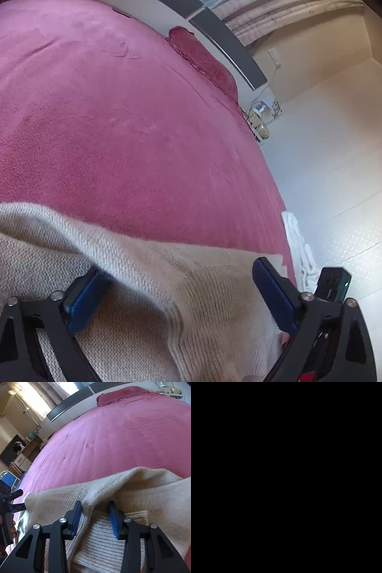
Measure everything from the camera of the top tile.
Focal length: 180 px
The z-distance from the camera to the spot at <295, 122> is 1.67 m.
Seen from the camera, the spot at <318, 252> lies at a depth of 1.29 m.
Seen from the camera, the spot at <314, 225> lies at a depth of 1.38 m.
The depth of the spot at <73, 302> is 0.06 m.
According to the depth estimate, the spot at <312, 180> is 1.47 m from the camera.
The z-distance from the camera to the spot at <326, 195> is 1.36 m.
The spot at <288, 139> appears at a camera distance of 1.71 m.
